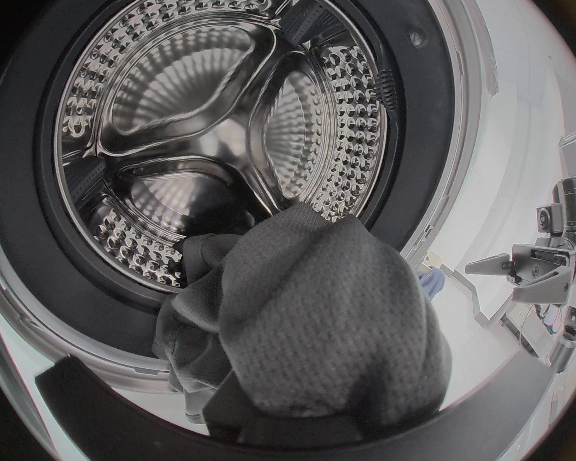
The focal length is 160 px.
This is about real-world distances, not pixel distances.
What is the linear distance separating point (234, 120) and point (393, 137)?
249mm

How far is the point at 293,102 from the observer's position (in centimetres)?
29.9

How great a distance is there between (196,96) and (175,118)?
5.1 centimetres

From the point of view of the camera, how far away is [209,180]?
0.992ft

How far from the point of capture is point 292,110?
307mm

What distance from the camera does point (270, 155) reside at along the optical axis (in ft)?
1.08

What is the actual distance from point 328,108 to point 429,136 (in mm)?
287

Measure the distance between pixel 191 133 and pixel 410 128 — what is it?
308mm

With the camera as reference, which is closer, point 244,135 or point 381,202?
point 381,202

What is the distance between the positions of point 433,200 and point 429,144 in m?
0.05

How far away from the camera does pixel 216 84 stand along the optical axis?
0.649 feet

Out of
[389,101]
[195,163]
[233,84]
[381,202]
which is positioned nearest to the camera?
[389,101]

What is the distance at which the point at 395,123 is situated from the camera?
122 millimetres

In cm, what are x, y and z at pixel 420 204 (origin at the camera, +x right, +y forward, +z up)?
(12.8, 12.8, 2.4)

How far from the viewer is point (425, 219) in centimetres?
13.1

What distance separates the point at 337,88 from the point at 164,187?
412 millimetres

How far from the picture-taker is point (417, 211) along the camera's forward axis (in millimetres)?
132

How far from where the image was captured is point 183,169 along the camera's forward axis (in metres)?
0.27

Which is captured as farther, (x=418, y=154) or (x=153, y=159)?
(x=153, y=159)

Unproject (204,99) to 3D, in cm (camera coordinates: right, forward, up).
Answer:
(-14.0, 20.4, 21.6)

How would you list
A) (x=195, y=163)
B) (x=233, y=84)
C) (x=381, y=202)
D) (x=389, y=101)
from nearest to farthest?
(x=389, y=101)
(x=381, y=202)
(x=233, y=84)
(x=195, y=163)

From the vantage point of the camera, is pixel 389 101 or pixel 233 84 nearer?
pixel 389 101

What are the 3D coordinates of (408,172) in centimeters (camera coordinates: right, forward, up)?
(12.0, 13.3, 5.7)
